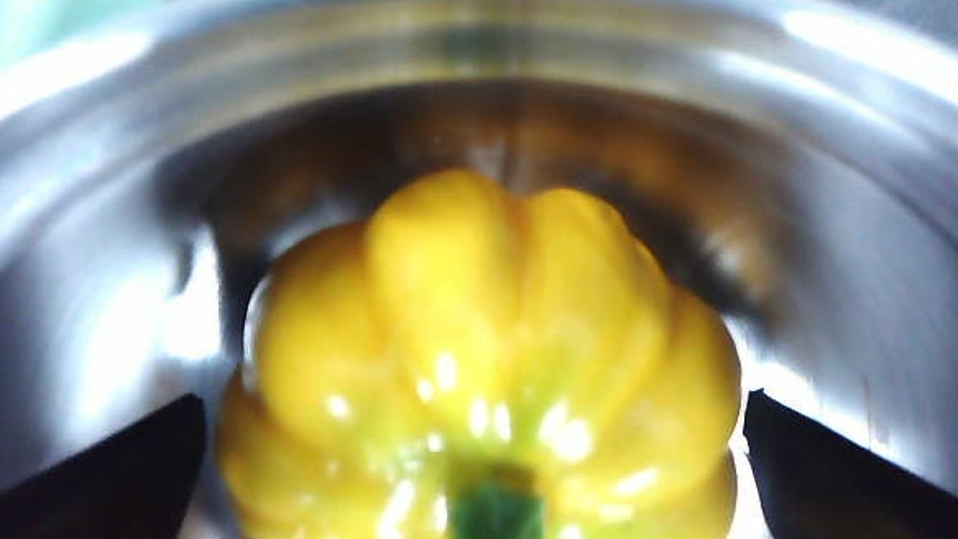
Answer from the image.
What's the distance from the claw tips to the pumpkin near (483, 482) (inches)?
1.1
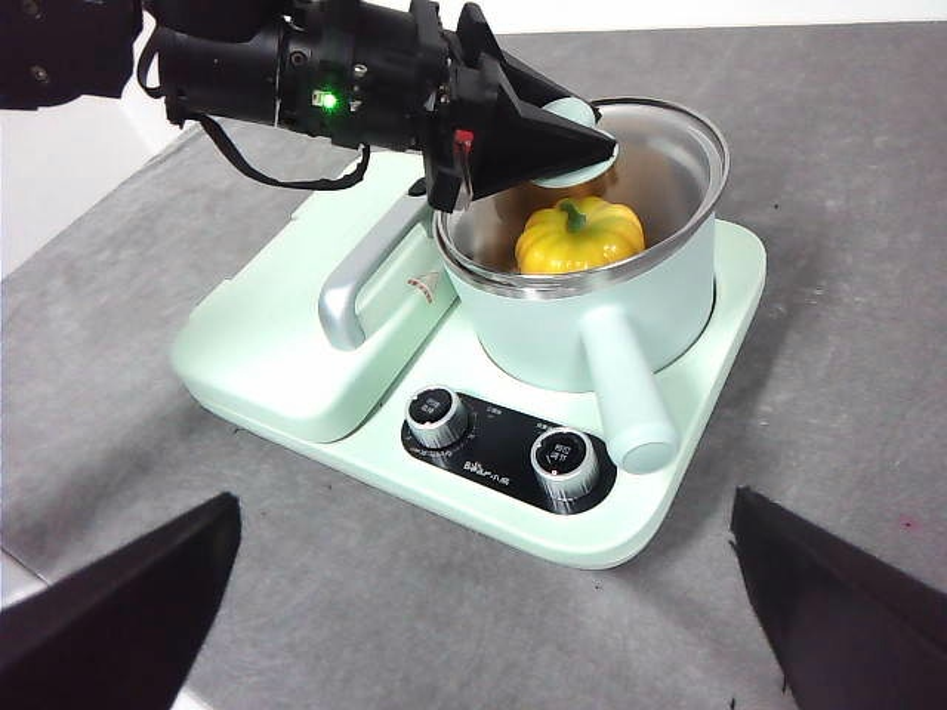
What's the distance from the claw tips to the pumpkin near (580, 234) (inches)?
11.7
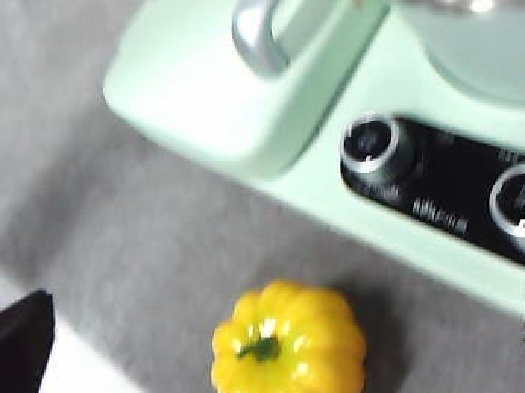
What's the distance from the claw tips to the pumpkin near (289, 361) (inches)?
8.9
